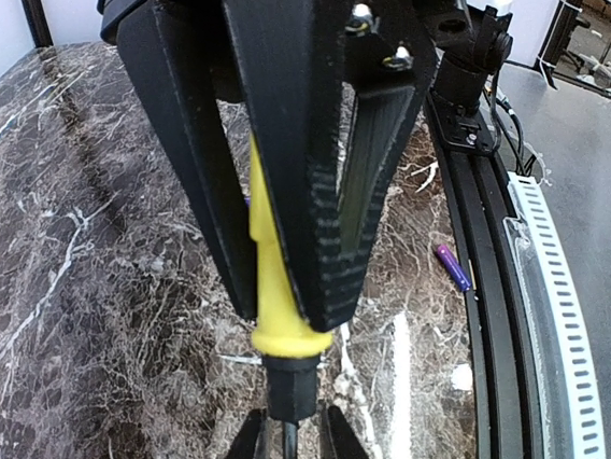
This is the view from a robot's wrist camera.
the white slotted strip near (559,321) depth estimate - 10.3 inches
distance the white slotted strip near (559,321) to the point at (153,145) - 16.7 inches
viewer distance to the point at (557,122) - 18.1 inches
